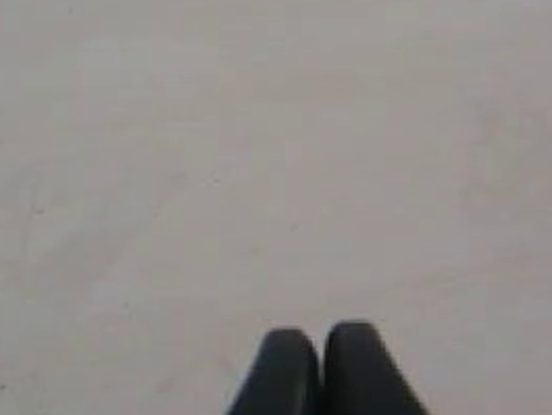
<question>If I drew a straight line from pixel (1, 57) to pixel (473, 272), how long would it be in cm? No need to be exact. Return JSON.</question>
<answer>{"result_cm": 29}</answer>
<question>What's the camera's distance to pixel (398, 21) in cm? No need to be exact. Return JSON.</question>
<answer>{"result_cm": 51}</answer>
<question>How far is pixel (1, 57) from me, looking through this camera in cm? No need to be exact. Return JSON.</question>
<answer>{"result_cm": 54}</answer>
<question>Okay, how far behind pixel (153, 253) does pixel (323, 71) sit in cm? No need to be exact. Return JSON.</question>
<answer>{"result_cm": 9}</answer>
<question>the depth at pixel (507, 184) in cm? No need to be exact. Return JSON.</question>
<answer>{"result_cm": 40}</answer>
